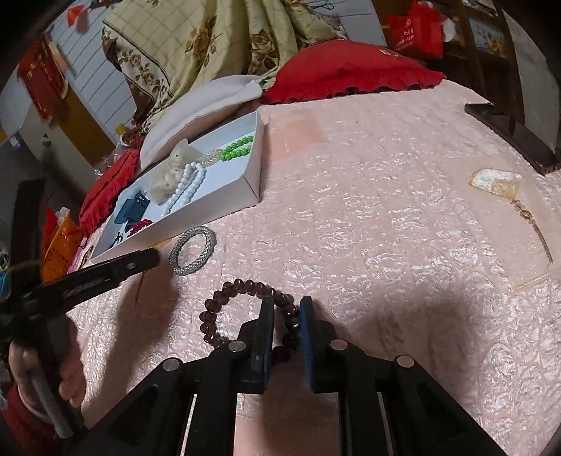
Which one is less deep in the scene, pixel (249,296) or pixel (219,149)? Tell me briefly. It looks like pixel (249,296) is nearer.
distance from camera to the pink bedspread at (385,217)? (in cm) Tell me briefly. About 13.9 cm from the camera.
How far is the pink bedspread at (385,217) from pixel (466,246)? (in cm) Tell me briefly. ~6.2 cm
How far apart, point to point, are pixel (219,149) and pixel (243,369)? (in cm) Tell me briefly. Somewhere around 32.6 cm.
